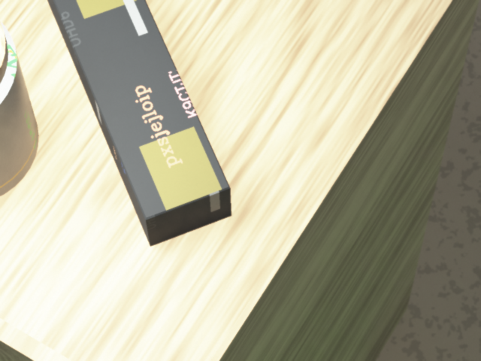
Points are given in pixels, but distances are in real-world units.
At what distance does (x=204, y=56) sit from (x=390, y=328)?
65.0 cm

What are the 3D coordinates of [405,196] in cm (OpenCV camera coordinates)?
(12.8, 1.3, 118.4)

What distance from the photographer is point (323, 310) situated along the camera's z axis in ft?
3.60

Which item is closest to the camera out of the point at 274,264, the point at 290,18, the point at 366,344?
the point at 274,264

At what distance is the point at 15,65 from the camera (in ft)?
2.72

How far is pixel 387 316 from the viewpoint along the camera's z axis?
4.775 ft

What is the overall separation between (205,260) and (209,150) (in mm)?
65

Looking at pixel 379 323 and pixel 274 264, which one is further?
pixel 379 323

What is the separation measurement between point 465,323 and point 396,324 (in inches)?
2.85

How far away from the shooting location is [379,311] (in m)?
1.38

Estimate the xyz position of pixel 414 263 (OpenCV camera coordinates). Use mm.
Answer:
(164, 78, 1444)

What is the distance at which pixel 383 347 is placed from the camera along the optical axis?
155.4cm

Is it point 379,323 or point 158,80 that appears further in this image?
point 379,323

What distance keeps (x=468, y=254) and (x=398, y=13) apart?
2.254 feet

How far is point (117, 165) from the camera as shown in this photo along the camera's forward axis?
0.90m

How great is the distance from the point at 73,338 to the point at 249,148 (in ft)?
0.51

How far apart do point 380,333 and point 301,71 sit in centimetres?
58.9

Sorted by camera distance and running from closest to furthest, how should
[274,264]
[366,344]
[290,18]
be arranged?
[274,264]
[290,18]
[366,344]

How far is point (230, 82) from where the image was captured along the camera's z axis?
93.2 cm

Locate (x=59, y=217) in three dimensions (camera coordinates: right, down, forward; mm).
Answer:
(-106, 22, 895)

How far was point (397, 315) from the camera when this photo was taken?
60.03 inches

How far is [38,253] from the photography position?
88.5 centimetres
